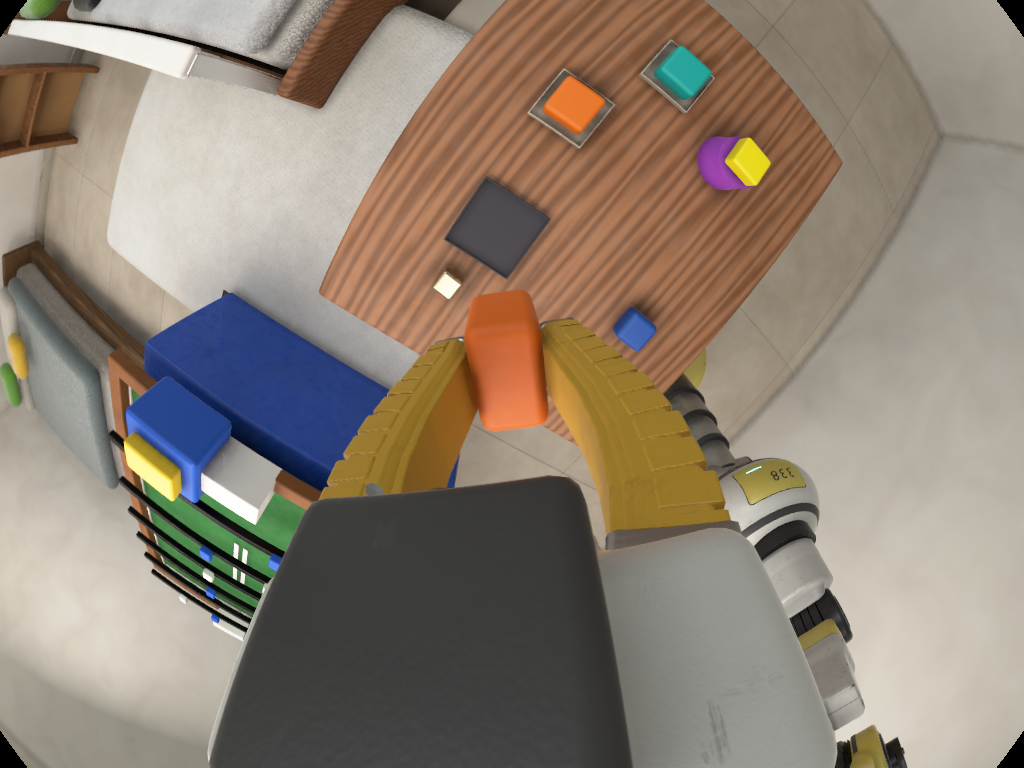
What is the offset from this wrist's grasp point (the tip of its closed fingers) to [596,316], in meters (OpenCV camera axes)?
(0.155, -0.112, 0.488)

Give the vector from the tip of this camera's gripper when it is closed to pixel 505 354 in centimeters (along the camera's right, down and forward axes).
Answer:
(-0.1, 0.0, -2.9)

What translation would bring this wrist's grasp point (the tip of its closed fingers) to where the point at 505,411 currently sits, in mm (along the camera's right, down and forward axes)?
(-1, 22, -16)

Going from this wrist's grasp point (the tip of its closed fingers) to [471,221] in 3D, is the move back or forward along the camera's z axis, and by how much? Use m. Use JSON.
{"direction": "forward", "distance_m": 0.402}

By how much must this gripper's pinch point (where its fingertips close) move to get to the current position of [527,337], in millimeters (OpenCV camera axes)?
(7, -6, -32)

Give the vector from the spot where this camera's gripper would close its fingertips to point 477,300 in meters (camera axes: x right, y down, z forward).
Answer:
(-0.014, -0.027, -0.003)

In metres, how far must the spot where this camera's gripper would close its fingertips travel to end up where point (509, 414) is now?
0.028

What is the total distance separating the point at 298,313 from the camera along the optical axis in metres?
1.235

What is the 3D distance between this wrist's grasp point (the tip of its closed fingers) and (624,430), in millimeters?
89

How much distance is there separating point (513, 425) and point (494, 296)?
2.33 inches

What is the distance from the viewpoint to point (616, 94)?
0.463 metres

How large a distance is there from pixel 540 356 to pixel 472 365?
1.05 inches

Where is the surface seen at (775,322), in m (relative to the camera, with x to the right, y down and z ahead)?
(1.281, -0.299, 1.482)

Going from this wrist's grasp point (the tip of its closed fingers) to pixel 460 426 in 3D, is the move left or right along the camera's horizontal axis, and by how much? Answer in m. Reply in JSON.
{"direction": "left", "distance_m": 0.018}

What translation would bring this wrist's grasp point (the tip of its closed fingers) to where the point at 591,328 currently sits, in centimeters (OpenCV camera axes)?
(14.8, -9.1, 50.0)

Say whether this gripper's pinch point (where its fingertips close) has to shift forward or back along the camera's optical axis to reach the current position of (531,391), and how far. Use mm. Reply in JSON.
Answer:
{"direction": "back", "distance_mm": 20}

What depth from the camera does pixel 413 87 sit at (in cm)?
87.3

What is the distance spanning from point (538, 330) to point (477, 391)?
35 millimetres

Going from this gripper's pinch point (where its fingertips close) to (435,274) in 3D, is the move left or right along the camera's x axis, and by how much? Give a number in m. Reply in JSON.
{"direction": "left", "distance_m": 0.131}

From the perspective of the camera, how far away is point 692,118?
1.551ft
